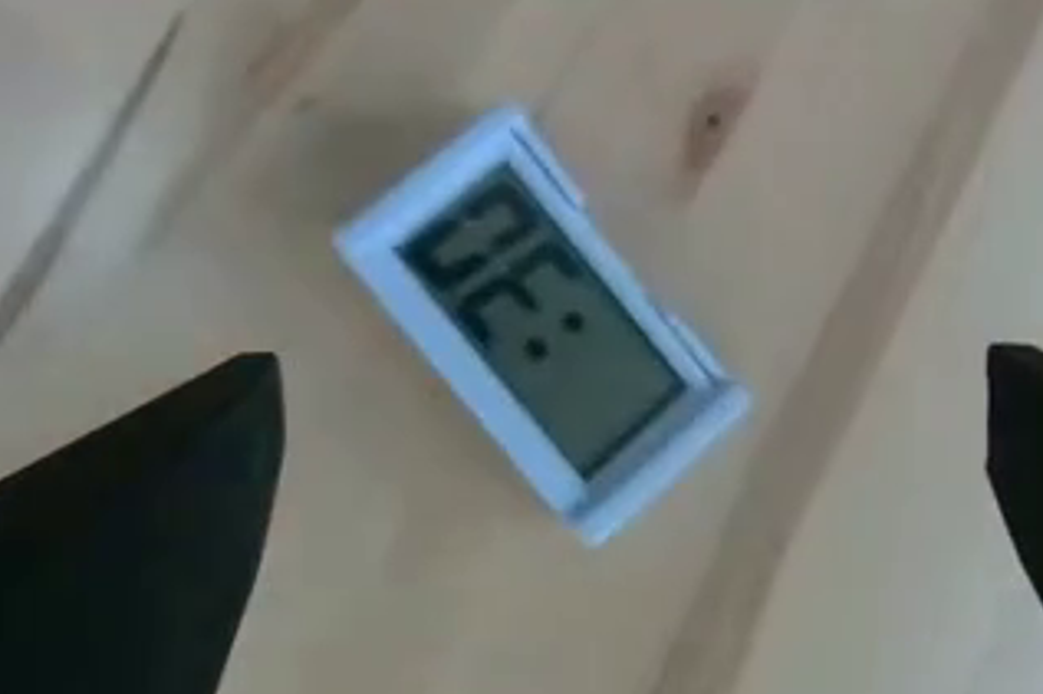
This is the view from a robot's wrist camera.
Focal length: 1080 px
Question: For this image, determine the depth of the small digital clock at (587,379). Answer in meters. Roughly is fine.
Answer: 0.17 meters.

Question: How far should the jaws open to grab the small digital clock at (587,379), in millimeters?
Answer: 32 millimeters.

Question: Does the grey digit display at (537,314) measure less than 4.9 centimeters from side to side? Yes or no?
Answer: Yes.

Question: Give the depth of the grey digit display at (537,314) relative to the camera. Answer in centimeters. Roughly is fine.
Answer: 16 centimeters.

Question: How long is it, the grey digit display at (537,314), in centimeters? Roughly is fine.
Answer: 4 centimeters.

